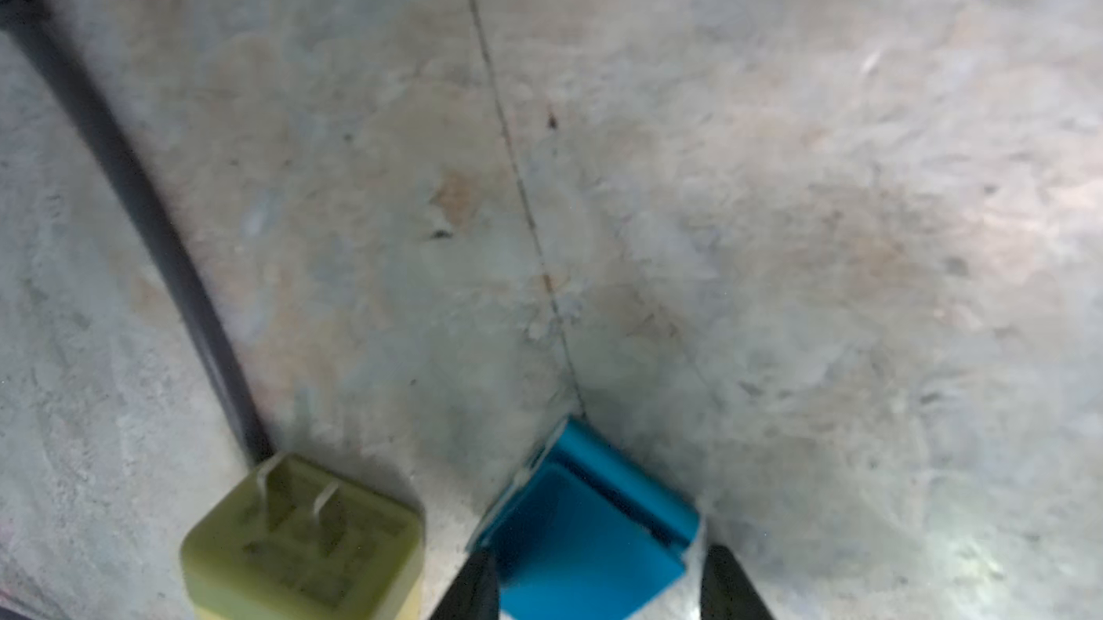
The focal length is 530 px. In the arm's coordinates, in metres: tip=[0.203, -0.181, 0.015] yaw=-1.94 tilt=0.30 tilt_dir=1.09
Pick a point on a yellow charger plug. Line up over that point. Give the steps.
Yellow charger plug: pixel (302, 576)
Going straight down, the gripper lands at: (597, 565)
Gap right in the image ≈ -0.054 m
Gap up in the image ≈ -0.006 m
Image right, in the arm's axes = (cos(yaw), sin(yaw)) = (cos(-1.94), sin(-1.94)) = (-0.361, -0.933)
Image up, in the arm's axes = (-sin(yaw), cos(yaw)) = (0.933, -0.361)
Move = gap right × image right + gap up × image up = -0.054 × (-0.361, -0.933) + (-0.006) × (0.933, -0.361) = (0.014, 0.053) m
Target = tip + move = (0.203, -0.181) + (0.014, 0.053) = (0.217, -0.128) m
Length of the move = √(0.014² + 0.053²) = 0.055 m
Lined up before the move (within 0.02 m)? 0.055 ≥ 0.02, so no
